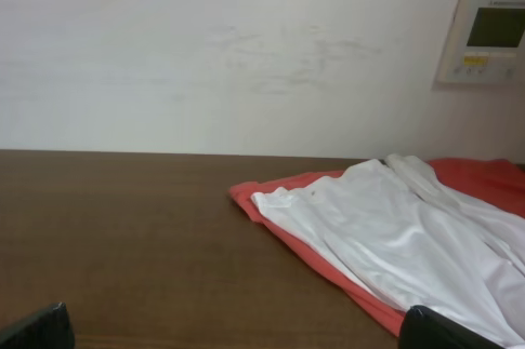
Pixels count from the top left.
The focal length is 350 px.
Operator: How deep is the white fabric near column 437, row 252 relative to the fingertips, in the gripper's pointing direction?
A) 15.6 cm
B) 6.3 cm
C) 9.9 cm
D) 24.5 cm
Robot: D)
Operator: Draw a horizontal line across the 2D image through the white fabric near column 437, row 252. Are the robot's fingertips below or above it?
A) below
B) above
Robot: A)
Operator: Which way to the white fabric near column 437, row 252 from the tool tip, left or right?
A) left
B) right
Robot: B)
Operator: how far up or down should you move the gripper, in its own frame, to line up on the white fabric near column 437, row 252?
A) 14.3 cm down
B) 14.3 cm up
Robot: A)
